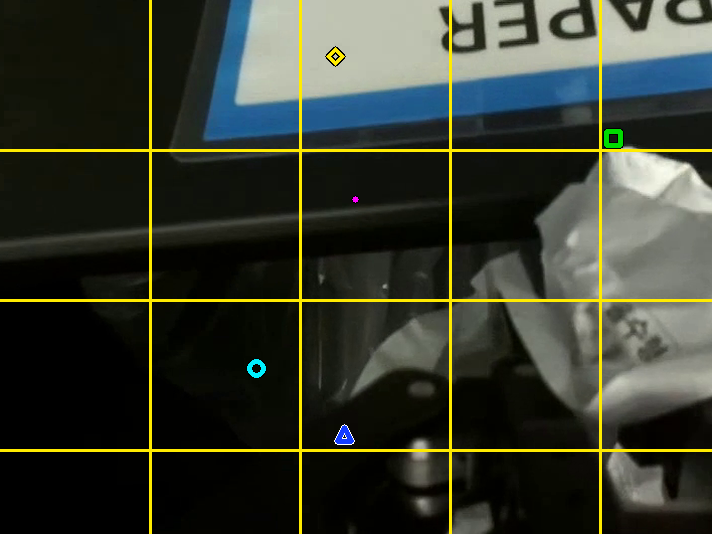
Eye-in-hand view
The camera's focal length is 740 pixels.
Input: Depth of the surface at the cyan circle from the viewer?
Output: 0.359 metres
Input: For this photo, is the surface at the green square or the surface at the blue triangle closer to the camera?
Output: The surface at the blue triangle
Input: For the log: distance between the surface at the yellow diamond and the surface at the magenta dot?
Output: 0.045 metres
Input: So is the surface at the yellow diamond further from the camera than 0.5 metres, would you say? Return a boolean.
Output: False
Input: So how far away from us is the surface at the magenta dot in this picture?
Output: 0.168 metres
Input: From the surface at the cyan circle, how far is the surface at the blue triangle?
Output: 0.254 metres
